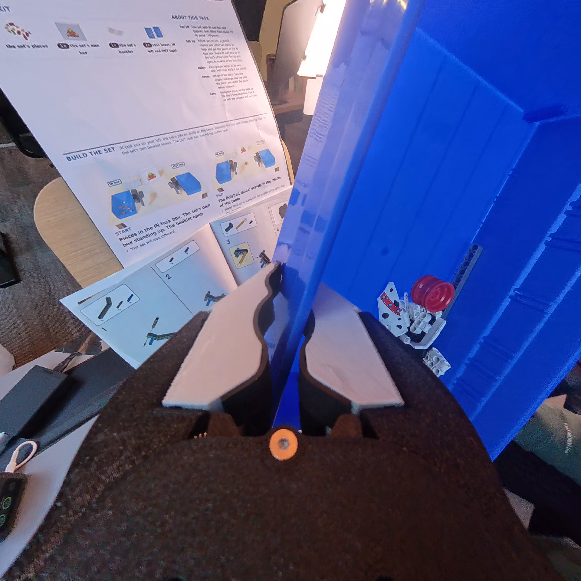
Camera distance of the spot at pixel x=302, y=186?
I'd say 12.9 cm.

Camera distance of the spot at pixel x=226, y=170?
I'd say 33.8 cm.

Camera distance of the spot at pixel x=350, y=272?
I'd say 20.1 cm.

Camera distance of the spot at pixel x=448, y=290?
I'd say 21.8 cm.

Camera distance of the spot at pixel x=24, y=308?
I'd say 130.8 cm.

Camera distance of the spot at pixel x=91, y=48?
I'd say 24.1 cm.

